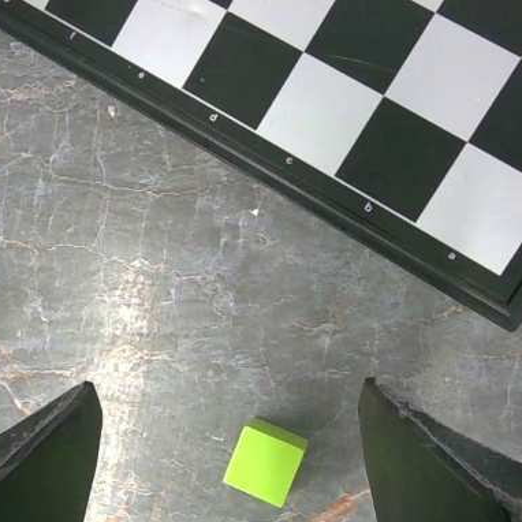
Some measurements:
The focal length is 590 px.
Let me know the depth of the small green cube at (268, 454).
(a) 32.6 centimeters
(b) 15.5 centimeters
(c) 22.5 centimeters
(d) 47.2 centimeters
(c) 22.5 centimeters
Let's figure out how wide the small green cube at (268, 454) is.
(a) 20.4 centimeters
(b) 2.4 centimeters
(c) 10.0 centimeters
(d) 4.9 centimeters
(b) 2.4 centimeters
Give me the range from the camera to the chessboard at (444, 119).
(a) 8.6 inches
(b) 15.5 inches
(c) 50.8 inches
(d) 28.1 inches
(a) 8.6 inches
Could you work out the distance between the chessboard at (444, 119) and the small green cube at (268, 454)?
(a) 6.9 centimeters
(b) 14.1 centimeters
(b) 14.1 centimeters
